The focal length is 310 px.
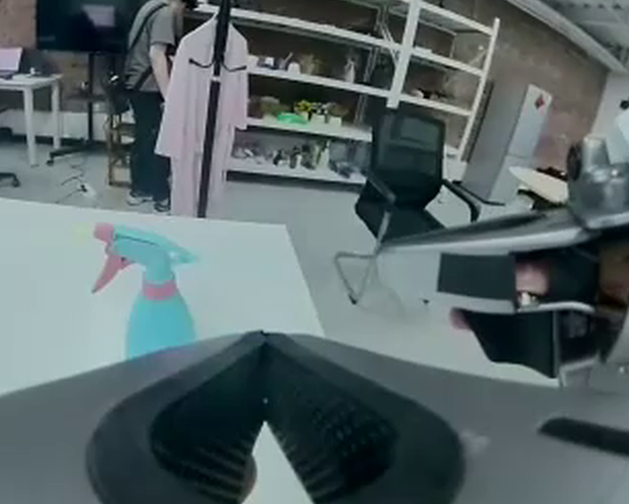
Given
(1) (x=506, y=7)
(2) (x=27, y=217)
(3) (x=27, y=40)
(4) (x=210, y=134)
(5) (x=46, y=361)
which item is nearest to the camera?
(5) (x=46, y=361)

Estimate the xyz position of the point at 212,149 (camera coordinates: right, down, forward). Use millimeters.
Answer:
(-519, -521, 1470)

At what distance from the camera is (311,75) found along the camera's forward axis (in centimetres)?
241.9

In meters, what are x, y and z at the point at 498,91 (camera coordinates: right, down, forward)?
(2.302, -1.800, 3.242)

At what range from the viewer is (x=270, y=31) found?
2.308 metres

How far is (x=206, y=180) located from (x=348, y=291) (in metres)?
1.016

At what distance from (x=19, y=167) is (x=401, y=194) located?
9.878 feet

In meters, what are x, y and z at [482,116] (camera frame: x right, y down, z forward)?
(2.165, -1.591, 3.511)

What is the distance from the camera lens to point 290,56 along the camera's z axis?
7.944ft

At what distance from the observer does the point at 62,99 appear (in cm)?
216.9

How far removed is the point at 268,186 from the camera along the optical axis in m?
2.763

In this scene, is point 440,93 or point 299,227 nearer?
point 299,227

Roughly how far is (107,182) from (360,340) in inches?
83.97

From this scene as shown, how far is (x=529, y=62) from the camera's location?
3.307 m

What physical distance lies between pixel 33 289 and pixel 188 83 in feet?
3.802

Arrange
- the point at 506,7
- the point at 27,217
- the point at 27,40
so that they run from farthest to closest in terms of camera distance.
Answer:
1. the point at 506,7
2. the point at 27,40
3. the point at 27,217

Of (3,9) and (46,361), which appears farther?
(3,9)

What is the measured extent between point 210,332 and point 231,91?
4.444ft

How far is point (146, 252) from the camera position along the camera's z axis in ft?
0.792

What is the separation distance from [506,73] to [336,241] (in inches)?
130.40

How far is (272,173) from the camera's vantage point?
279.9 cm

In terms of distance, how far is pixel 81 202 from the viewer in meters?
1.778

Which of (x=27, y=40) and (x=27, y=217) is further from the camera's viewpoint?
(x=27, y=40)
